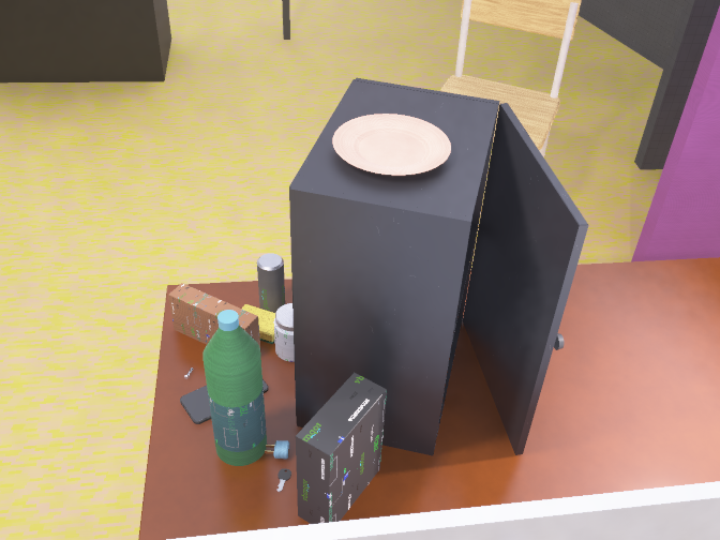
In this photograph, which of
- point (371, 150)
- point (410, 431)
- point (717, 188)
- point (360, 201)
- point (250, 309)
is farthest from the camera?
point (717, 188)

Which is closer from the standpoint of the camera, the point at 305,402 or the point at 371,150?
the point at 371,150

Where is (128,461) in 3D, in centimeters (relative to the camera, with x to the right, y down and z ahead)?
(-62.5, 51.6, 206.2)

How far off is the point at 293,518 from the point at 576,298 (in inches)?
31.86

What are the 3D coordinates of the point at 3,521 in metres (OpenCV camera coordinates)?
(-0.885, 0.625, 1.918)

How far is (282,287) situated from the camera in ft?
5.050

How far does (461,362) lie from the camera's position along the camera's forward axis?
1.495 metres

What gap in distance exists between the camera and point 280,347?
1463 millimetres

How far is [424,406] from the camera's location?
1.244 m

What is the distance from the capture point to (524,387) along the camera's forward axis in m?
1.250

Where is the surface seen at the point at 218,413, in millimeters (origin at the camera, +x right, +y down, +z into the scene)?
(-227, 229, 1216)

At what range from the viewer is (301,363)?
125.3 cm

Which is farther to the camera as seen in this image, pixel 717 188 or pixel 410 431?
pixel 717 188

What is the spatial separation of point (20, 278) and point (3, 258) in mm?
135

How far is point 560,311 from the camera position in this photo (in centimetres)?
109.8

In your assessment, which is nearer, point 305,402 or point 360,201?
point 360,201

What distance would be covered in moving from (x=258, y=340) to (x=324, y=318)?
341 mm

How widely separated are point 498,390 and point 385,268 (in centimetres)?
44.1

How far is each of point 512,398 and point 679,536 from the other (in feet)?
1.519

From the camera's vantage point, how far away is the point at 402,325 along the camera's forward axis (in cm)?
114.0

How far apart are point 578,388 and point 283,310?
23.44 inches

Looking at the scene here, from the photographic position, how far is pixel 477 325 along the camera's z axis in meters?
1.482

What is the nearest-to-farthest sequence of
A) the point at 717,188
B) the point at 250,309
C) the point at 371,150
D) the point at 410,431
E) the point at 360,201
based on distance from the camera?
the point at 360,201
the point at 371,150
the point at 410,431
the point at 250,309
the point at 717,188
